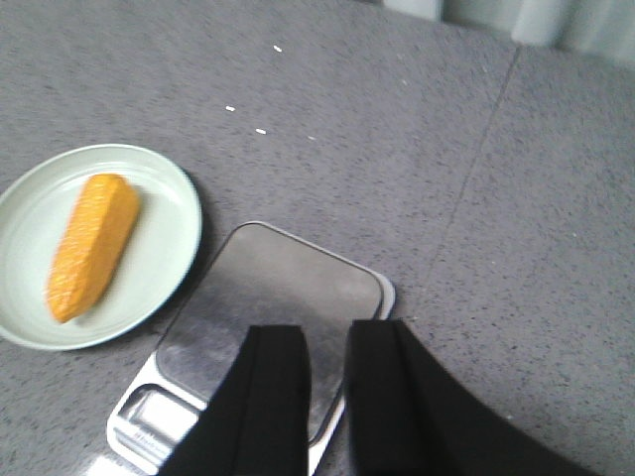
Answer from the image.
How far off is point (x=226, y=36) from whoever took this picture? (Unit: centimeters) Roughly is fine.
~57 centimeters
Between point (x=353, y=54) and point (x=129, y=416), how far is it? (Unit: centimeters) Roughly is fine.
~42 centimeters
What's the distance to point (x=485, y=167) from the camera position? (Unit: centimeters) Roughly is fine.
~47 centimeters
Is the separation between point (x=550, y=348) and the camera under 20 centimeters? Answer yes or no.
no
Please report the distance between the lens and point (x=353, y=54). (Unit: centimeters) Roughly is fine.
~55 centimeters
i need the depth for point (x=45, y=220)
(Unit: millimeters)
~462 millimeters
